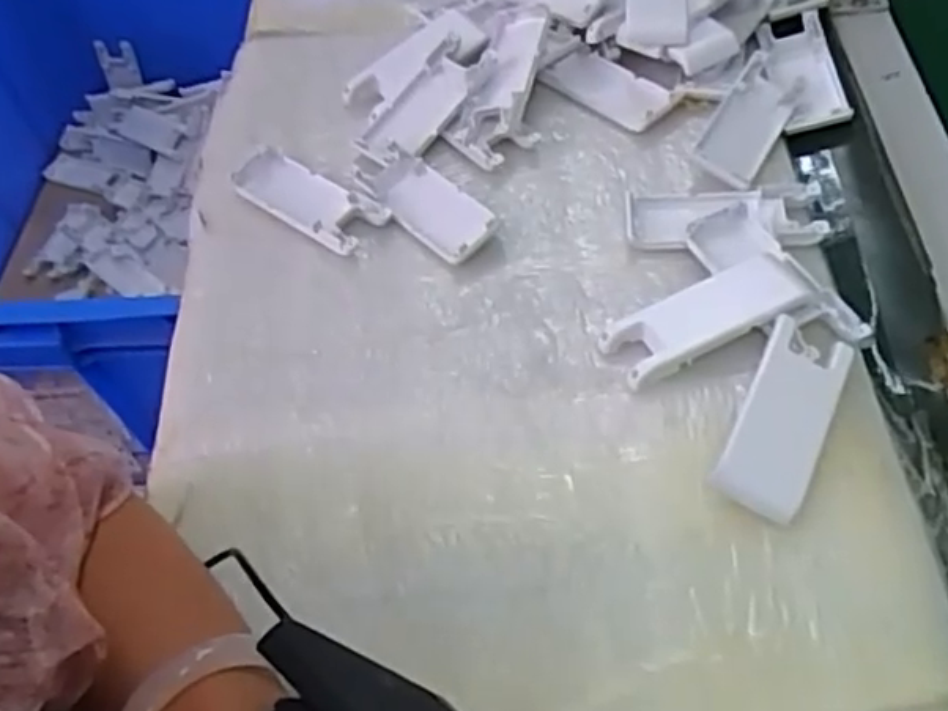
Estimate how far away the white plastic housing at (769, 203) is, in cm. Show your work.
Opposite edges: (626, 231), (830, 224)
True span ≈ 11.3 cm
Span in pixels = √((830 - 626)² + (231 - 224)²) = 204 px
Focal length ≈ 920 px
Distance = focal length × true span / span in pixels = 920 × 11.3 / 204 = 51.0 cm
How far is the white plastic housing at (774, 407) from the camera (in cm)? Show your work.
Opposite edges: (840, 340), (766, 518)
True span ≈ 8.9 cm
Span in pixels = √((840 - 766)² + (518 - 340)²) = 193 px
Distance = focal length × true span / span in pixels = 920 × 8.9 / 193 = 42.4 cm
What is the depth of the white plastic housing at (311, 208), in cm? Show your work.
Opposite edges: (256, 152), (383, 223)
True span ≈ 8.8 cm
Span in pixels = √((383 - 256)² + (223 - 152)²) = 145 px
Distance = focal length × true span / span in pixels = 920 × 8.8 / 145 = 55.8 cm
